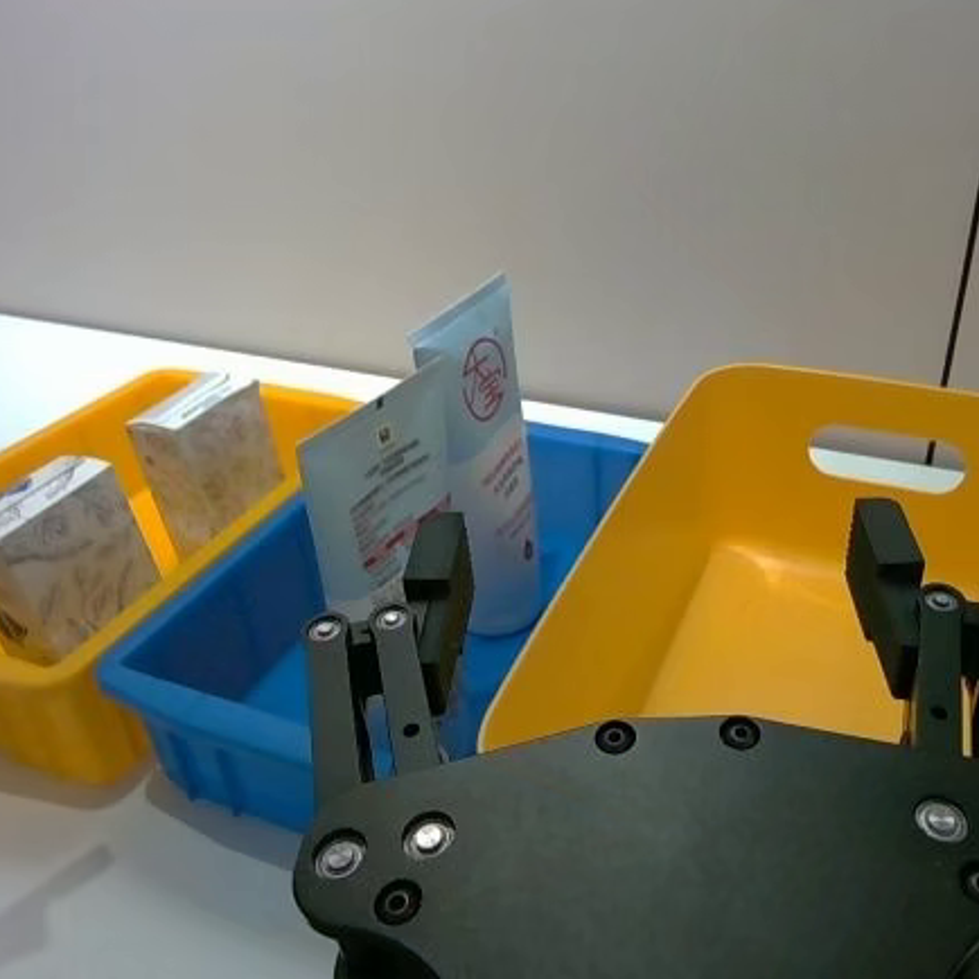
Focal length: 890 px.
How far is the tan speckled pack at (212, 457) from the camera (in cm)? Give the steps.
Physical span ≈ 6.7 cm
Endpoints: (148, 486), (272, 432)
Apparent span = √((272 − 148)² + (486 − 432)²) = 135 px
Depth = focal length × physical span ÷ apparent span = 890 × 6.7 ÷ 135 = 44.2 cm
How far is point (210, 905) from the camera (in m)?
0.344
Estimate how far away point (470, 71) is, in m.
0.574
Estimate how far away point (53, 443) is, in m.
0.500
